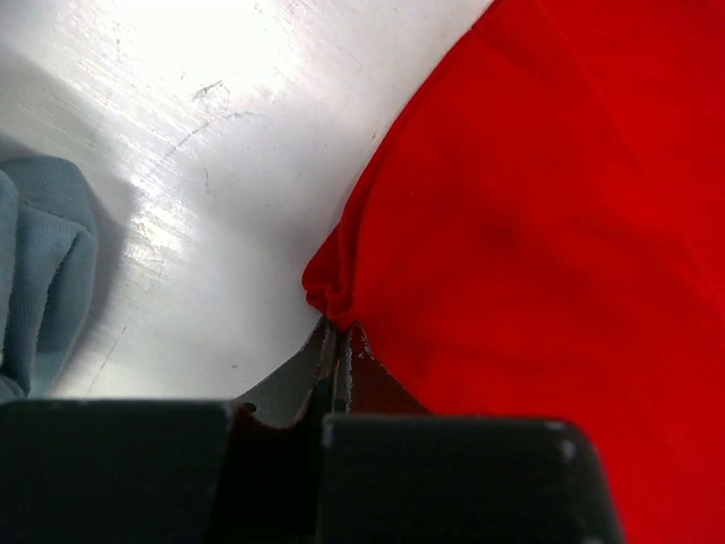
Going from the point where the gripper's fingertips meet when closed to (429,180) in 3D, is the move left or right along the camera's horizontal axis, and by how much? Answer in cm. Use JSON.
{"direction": "right", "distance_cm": 2.9}

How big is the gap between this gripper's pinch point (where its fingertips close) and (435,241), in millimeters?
44

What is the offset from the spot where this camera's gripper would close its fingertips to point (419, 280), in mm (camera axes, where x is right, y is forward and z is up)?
(27, 10, 16)

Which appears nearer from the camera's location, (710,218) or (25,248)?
(25,248)

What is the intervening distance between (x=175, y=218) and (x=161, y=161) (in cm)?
1.7

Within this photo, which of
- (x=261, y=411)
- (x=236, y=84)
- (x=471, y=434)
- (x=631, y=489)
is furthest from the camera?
(x=631, y=489)

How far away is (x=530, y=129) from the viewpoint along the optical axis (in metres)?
0.152

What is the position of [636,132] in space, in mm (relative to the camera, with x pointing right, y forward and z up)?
(102, 163, 53)

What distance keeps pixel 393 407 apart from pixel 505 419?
0.153 feet

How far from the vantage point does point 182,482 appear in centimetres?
3.1

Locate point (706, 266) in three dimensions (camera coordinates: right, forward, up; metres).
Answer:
(0.146, 0.185, 0.003)

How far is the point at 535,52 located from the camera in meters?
0.144

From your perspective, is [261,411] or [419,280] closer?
[261,411]

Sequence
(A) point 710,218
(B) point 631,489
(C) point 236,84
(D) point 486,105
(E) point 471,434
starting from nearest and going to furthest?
(E) point 471,434 < (C) point 236,84 < (D) point 486,105 < (A) point 710,218 < (B) point 631,489

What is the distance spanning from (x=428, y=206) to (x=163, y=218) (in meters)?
0.085

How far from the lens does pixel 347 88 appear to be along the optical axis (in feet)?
0.440

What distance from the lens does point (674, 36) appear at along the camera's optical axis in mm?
154

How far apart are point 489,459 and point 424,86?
0.131 m

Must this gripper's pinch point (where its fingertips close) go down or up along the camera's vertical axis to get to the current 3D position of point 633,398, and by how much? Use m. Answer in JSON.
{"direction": "down", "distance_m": 0.039}

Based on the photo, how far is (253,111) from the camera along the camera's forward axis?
0.424 ft

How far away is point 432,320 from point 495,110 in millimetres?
76

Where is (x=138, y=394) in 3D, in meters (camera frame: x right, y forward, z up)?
(-0.074, 0.147, -0.040)

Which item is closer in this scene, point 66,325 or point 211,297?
point 66,325

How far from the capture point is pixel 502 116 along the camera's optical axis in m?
0.149

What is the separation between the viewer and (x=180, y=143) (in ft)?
0.417

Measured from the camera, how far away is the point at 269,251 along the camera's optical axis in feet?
0.470

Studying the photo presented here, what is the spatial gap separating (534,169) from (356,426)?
0.147 metres
